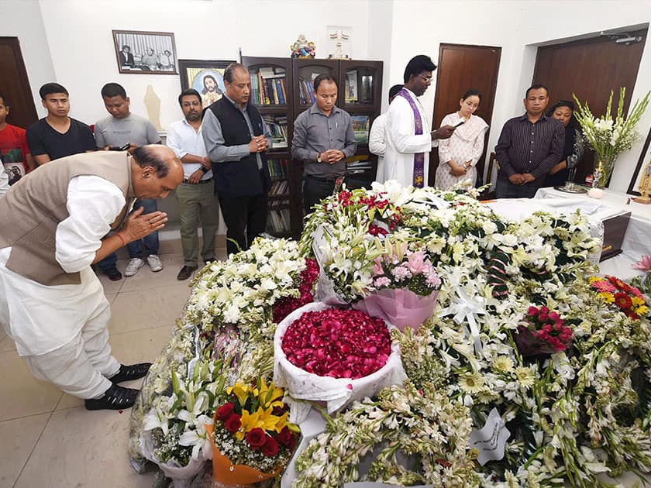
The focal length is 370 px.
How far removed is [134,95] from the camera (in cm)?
340

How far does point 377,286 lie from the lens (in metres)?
1.17

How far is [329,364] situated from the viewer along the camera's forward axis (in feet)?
3.58

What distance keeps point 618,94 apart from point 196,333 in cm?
373

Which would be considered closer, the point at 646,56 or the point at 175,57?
the point at 646,56

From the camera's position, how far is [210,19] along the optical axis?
3359 millimetres

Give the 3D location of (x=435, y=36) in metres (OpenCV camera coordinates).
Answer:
(1.08, -2.04, 3.63)

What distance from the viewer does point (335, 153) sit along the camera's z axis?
120 inches

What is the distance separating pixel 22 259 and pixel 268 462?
4.12ft

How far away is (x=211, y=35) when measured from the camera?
11.1 feet

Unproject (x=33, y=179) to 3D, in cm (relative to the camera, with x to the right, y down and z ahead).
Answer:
(-115, -26, 152)

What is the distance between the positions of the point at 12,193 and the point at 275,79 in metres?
2.58

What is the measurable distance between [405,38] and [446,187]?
1480 mm

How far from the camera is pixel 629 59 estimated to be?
296 centimetres

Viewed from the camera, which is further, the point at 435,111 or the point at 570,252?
the point at 435,111

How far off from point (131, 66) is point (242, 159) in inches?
56.2

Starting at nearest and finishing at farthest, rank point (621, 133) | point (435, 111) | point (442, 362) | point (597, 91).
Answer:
point (442, 362), point (621, 133), point (597, 91), point (435, 111)

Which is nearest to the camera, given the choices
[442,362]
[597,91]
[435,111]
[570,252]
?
[442,362]

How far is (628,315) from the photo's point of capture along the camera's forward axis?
5.26ft

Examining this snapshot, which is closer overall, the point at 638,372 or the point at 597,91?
the point at 638,372

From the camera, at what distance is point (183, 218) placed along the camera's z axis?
11.1 ft

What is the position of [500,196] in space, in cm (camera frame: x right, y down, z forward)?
(165, -45, 345)

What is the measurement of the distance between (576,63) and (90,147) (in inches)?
172
